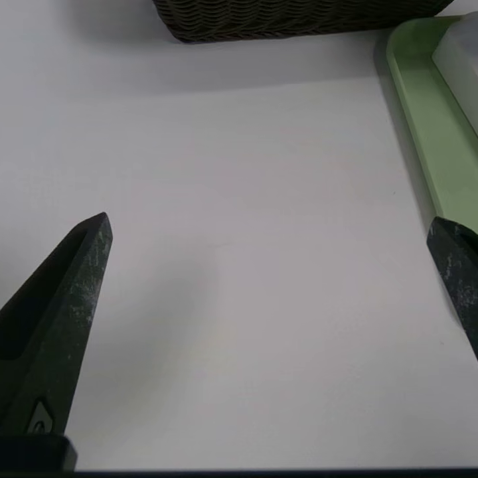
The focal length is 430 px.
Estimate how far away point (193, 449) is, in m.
0.241
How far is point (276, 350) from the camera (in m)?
0.262
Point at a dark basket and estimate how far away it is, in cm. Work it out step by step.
Pixel: (202, 20)
Opposite edges: (163, 21), (403, 21)
Apparent size = 403 - 163 = 240 px
Physical size ≈ 19.5 cm
Distance from the camera = focal length × physical size / apparent size = 430 × 19.5 / 240 = 34.9 cm
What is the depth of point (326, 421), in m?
0.248
